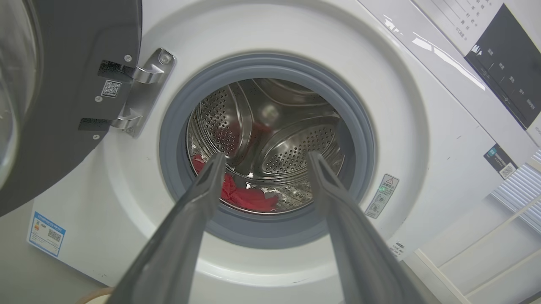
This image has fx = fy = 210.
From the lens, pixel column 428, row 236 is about 13.7 in away.
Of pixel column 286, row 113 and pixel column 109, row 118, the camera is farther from pixel column 286, row 113.
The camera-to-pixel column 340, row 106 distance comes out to 11.5 in.
